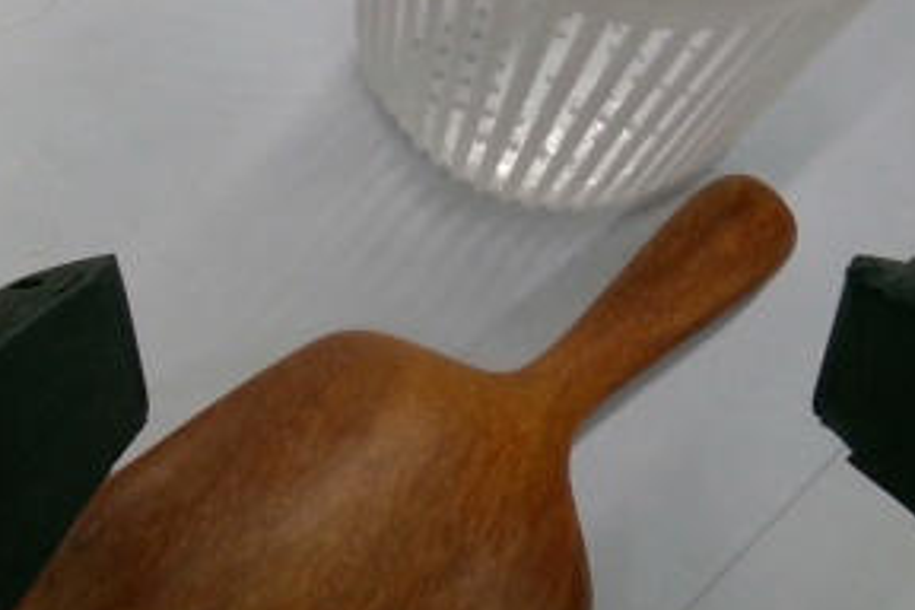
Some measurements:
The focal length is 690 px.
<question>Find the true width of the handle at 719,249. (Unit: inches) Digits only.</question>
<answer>0.8</answer>
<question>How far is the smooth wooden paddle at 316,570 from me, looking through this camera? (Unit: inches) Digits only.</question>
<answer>4.5</answer>
